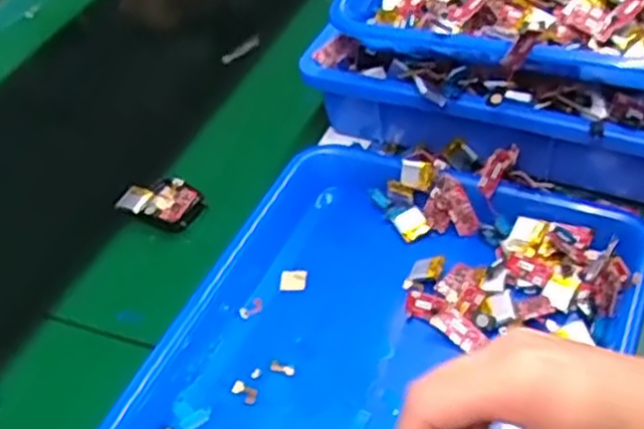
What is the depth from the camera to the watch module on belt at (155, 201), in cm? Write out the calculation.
Opposite edges: (129, 186), (197, 215)
Physical span parallel to the image plane ≈ 5.2 cm
Span in pixels = sqrt((197 - 129)^2 + (215 - 186)^2) = 74 px
Focal length ≈ 750 px
Depth = focal length * physical span / span in pixels = 750 * 5.2 / 74 = 52.7 cm
